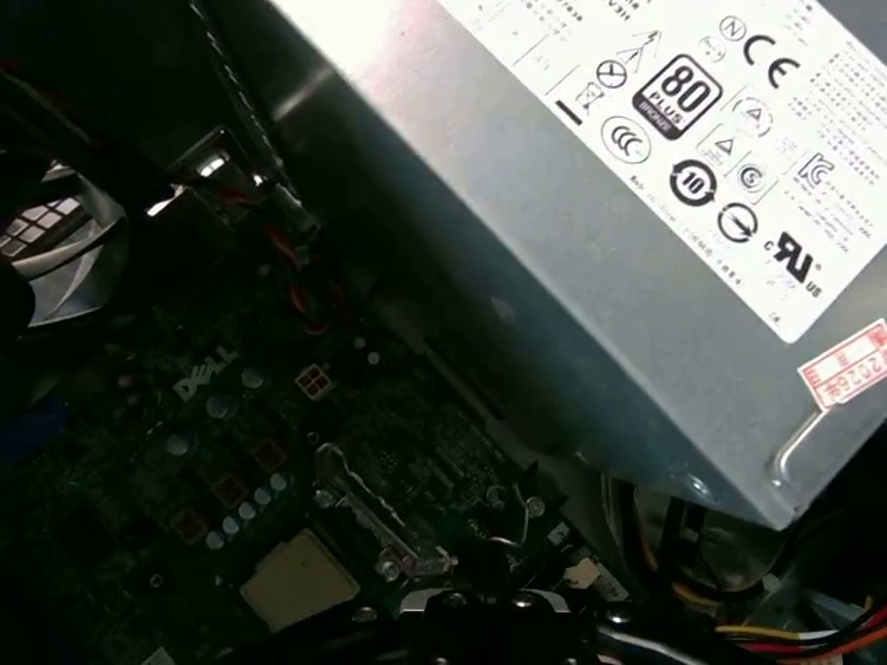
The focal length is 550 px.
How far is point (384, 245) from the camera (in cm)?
15.5
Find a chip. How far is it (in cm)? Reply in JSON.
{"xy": [300, 581], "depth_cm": 19.5}
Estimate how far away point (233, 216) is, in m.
0.190
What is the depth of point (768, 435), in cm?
7.3
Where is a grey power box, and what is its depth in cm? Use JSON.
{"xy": [642, 180], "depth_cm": 7.7}
